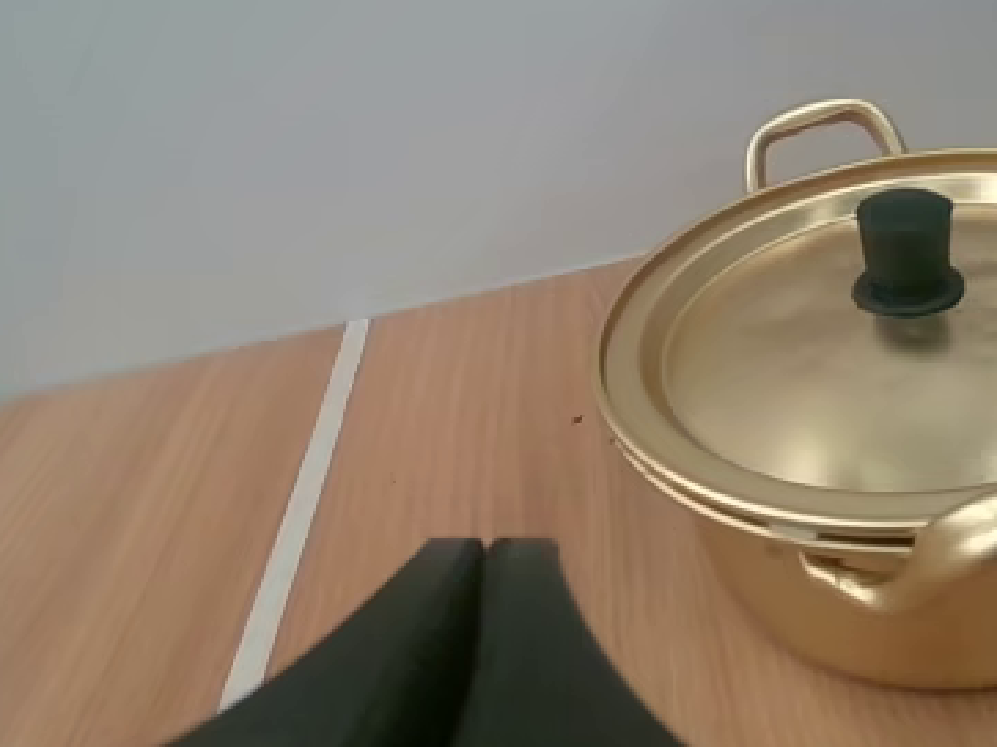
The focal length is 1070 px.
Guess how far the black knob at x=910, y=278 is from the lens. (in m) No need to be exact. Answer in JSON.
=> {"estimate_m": 0.26}
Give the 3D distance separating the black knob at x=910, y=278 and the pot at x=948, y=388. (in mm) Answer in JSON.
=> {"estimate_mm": 34}
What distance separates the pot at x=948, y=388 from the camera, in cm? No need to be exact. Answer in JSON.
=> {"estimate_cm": 24}
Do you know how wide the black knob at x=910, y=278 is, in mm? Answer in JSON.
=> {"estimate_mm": 20}
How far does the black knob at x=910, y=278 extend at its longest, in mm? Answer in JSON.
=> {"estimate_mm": 31}
